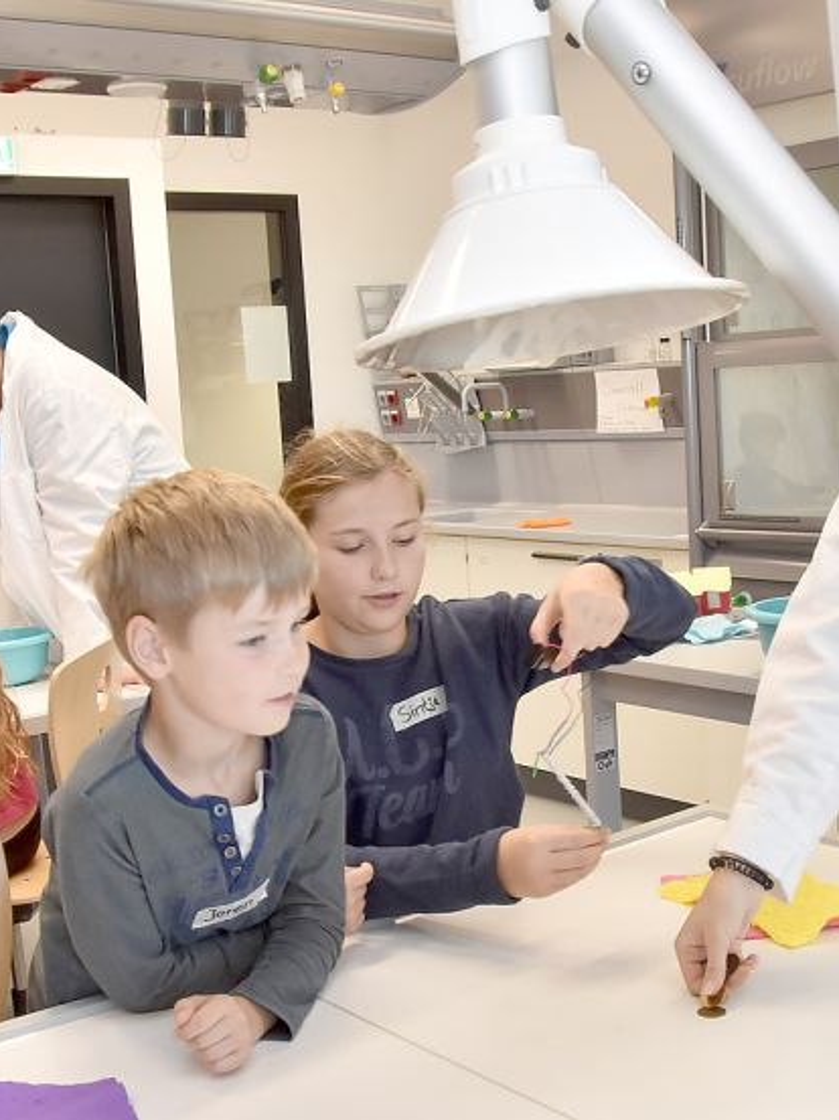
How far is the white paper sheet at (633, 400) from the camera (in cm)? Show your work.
Opposite edges: (594, 396), (660, 396)
Physical span ≈ 23.0 cm
Apparent span = 660 - 594 = 66 px
Focal length ≈ 1480 px
Depth = focal length * physical span / apparent span = 1480 * 23.0 / 66 = 515.8 cm
